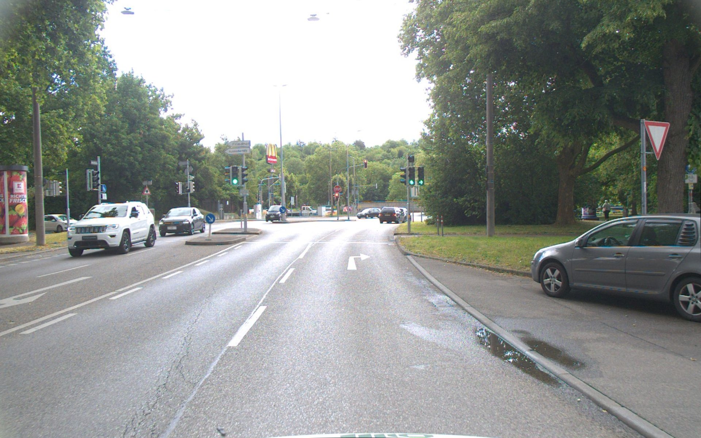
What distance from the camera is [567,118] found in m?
16.9

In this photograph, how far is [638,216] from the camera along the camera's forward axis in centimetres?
951

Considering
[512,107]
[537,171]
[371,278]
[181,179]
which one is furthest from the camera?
[181,179]

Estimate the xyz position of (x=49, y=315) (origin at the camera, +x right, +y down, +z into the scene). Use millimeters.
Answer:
(-4617, 1443, 8885)

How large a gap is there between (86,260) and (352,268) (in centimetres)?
940

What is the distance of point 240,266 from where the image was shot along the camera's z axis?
53.1 ft

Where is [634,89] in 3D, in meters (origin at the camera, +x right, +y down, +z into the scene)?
(7.78, -3.37, 16.50)

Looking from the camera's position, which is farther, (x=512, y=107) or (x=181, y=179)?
(x=181, y=179)

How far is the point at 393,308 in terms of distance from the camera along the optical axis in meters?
9.72

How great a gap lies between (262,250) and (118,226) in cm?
508

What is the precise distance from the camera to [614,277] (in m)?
9.57

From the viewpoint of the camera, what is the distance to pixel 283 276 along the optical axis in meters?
14.0

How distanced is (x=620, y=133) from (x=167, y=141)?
5020cm

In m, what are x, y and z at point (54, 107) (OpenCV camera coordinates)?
(-19.95, -6.84, 39.03)

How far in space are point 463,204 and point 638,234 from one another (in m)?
29.0

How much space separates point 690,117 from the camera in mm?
16654

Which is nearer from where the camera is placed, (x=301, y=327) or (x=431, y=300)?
(x=301, y=327)

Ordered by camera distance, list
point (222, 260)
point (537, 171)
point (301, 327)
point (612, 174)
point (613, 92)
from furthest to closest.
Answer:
point (612, 174)
point (537, 171)
point (222, 260)
point (613, 92)
point (301, 327)

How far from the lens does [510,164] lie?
118ft

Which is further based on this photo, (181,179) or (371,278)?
(181,179)

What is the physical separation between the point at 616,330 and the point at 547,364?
2.11 m

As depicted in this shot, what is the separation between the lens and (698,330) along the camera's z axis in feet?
25.3

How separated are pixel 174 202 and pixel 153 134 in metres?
9.15
